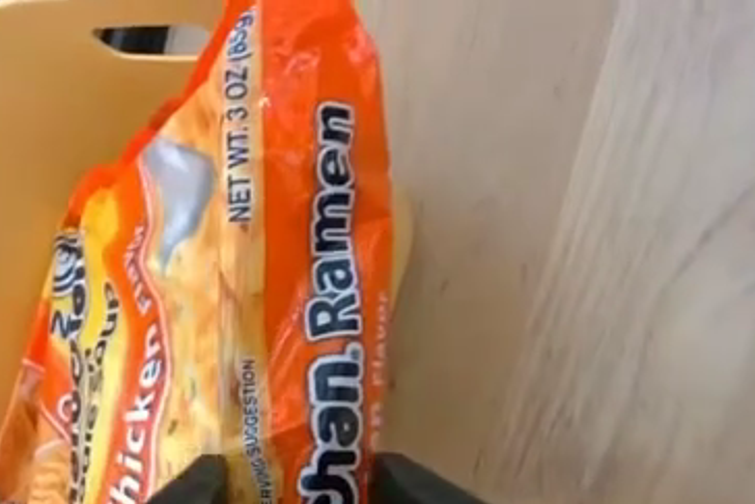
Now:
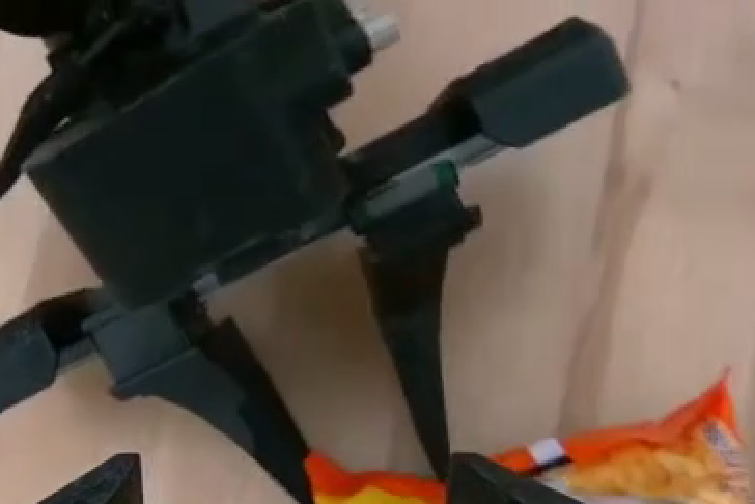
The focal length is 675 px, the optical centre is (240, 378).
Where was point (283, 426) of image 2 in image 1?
moved
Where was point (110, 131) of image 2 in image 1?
moved
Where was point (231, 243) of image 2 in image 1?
moved
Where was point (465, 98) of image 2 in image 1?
moved
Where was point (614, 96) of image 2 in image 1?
out of view
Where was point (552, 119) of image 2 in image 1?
moved
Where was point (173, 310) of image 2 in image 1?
out of view
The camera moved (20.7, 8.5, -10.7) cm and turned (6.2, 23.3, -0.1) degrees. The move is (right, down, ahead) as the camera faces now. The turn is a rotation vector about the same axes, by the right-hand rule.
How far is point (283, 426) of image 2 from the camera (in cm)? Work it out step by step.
In image 1: it moved, so can't triangulate
Depth by eye: about 20.3 cm
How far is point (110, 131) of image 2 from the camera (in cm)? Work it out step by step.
In image 1: it moved, so can't triangulate
Depth by eye: about 12.4 cm
